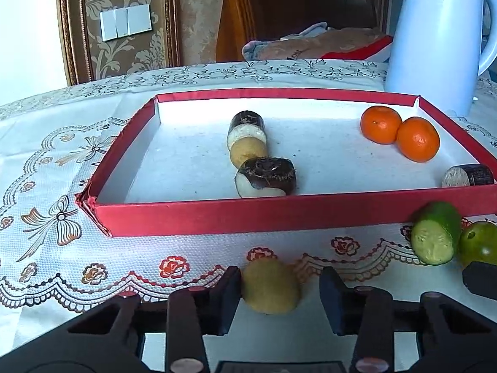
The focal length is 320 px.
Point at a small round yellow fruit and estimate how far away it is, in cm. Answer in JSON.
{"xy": [270, 287], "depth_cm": 13.8}
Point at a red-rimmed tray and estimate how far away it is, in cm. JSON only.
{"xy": [165, 178], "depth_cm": 24.9}
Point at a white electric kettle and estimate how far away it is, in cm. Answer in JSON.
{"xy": [436, 60], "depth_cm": 38.4}
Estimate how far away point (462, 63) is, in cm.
38.0
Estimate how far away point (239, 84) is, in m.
0.452
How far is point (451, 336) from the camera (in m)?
0.065
